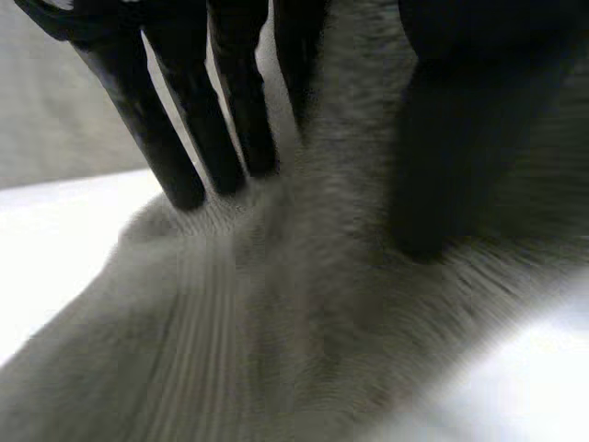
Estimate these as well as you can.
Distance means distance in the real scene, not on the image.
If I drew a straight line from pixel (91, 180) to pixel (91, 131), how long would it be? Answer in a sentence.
Going straight from pixel (91, 180) to pixel (91, 131) covers 81 mm.
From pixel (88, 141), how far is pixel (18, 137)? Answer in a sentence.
Between pixel (88, 141) and pixel (18, 137), the distance is 90 mm.
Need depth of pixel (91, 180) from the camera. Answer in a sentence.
Pixel (91, 180) lies at roughly 557 mm from the camera.
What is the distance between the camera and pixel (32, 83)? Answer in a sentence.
Pixel (32, 83) is at a depth of 510 mm.
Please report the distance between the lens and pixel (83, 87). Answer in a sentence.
From the viewpoint of this photo, pixel (83, 87) is 550 mm away.
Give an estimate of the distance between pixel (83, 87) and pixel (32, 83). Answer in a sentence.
The straight-line distance between pixel (83, 87) and pixel (32, 83) is 64 mm.
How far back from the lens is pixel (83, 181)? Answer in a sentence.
The camera is separated from pixel (83, 181) by 551 mm.
